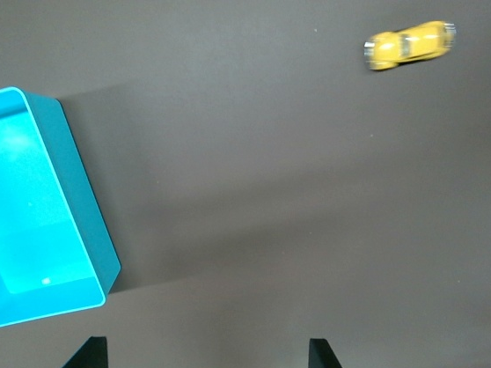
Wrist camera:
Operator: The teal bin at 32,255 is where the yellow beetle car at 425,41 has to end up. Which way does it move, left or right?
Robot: left
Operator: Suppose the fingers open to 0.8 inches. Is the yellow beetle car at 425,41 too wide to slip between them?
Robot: yes
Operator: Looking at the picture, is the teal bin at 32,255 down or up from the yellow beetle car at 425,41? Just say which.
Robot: down
